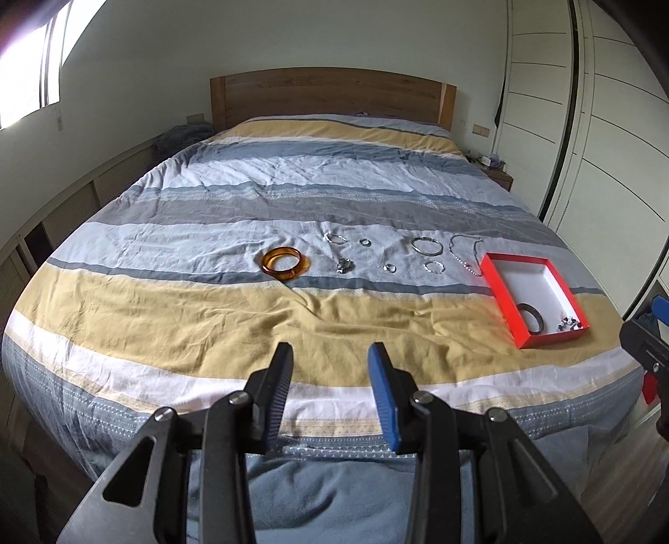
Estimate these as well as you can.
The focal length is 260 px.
**Question:** How far back from the lens is point [309, 386] (centimeters)? A rough figure will do. Leave out the unit.
**Answer:** 28

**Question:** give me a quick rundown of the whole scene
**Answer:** A bedroom with a large bed covered in blue, grey, white and yellow stripes, with a wooden headboard against the far wall. Bangles and other small jewellery pieces are spread across the bed, next to an open red box with a few pieces inside. Black gripper fingers reach in from the bottom, with a window on the left and panelled doors on the right.

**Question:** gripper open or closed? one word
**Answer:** Open

**Question:** In the actual world, the striped bed at [293, 201] is how far from the red box at [499, 291] (centimeters)? A rough figure will do. Leave out the unit.
**Answer:** 52

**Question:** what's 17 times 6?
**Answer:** 102

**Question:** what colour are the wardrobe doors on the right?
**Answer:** White

